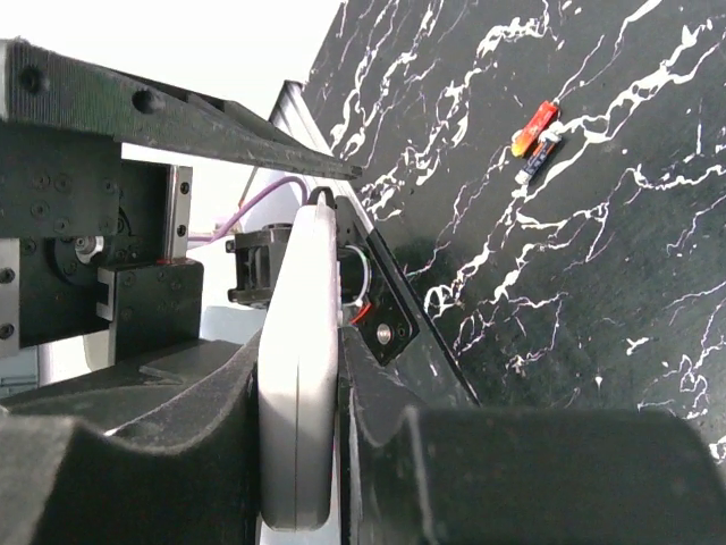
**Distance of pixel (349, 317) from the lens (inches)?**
21.6

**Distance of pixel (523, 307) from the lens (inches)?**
15.2

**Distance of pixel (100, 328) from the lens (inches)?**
7.9

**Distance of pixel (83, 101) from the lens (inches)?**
5.8

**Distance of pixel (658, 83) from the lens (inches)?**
12.4

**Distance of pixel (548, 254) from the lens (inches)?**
14.6

